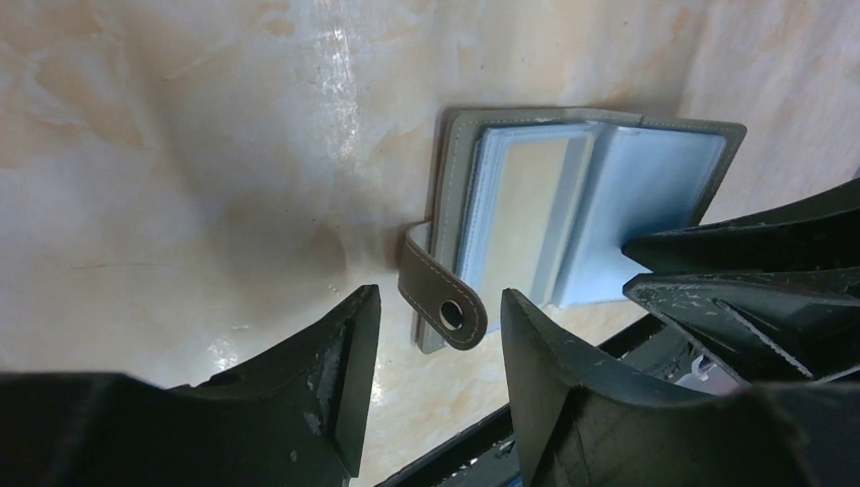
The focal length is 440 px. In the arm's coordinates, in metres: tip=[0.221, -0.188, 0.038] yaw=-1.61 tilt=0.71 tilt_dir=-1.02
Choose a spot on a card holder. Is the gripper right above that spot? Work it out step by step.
Card holder: at (443, 298)
Where the gripper would land: (437, 300)
Error right in the image ≈ -0.002 m
Error up in the image ≈ 0.006 m
Image right, in the arm's axes = (cos(yaw), sin(yaw)) = (cos(-1.61), sin(-1.61)) = (-0.039, -0.999)
Image up, in the arm's axes = (-sin(yaw), cos(yaw)) = (0.999, -0.039)
Move = error right · image right + error up · image up = -0.002 · (-0.039, -0.999) + 0.006 · (0.999, -0.039) = (0.006, 0.002) m
New position = tip + move = (0.221, -0.188) + (0.006, 0.002) = (0.227, -0.186) m
Distance to move = √(0.006² + 0.002²) = 0.006 m
Lined up (within 0.02 m)? 0.006 < 0.02, so yes
